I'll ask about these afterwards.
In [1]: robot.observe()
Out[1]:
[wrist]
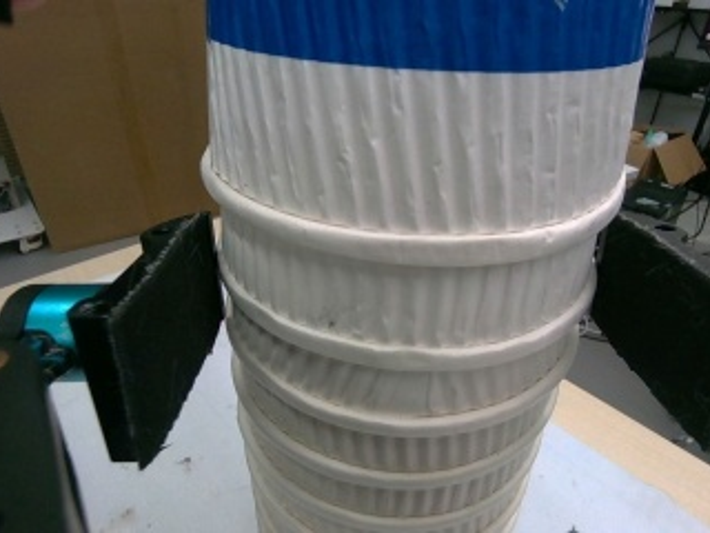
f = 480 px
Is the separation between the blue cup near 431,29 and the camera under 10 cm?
yes

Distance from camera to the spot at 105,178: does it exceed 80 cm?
yes

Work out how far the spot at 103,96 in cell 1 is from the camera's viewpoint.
about 164.5 cm

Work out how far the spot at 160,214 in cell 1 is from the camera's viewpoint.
about 194.6 cm

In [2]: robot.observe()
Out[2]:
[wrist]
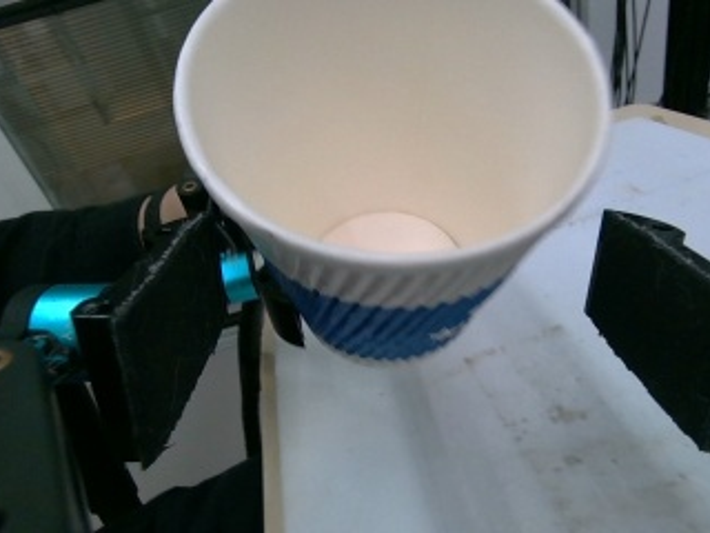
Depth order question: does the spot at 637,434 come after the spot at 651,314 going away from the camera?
yes

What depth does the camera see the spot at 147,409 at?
about 7.4 cm

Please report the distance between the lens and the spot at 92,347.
about 6.9 cm

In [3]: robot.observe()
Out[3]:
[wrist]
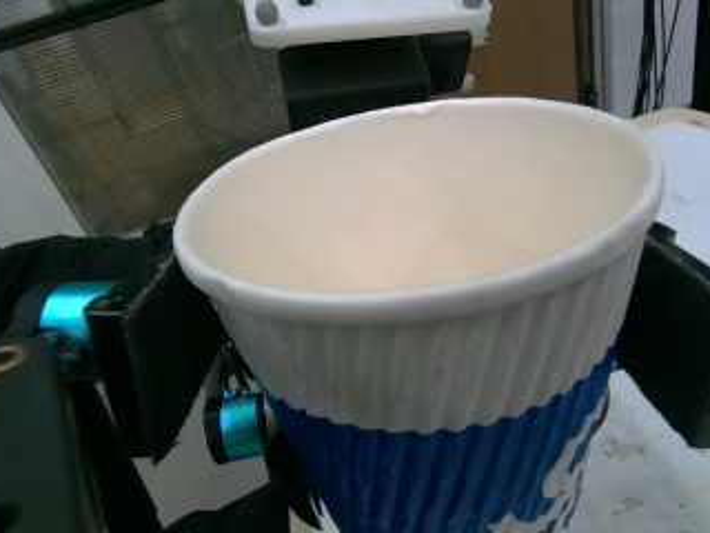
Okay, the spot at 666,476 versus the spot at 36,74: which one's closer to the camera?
the spot at 666,476

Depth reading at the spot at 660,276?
about 7.8 cm

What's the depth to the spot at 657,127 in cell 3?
about 59.3 cm

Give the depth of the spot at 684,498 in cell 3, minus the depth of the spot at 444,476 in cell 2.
-4.4 cm

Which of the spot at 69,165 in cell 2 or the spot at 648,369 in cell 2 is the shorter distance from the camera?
the spot at 648,369 in cell 2

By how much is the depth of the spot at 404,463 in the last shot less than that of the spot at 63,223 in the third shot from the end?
170.6 cm

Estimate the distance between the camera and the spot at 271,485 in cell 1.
about 10.2 cm

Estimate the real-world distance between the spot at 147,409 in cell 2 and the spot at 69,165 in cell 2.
about 238.6 cm

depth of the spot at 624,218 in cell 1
about 9.3 cm

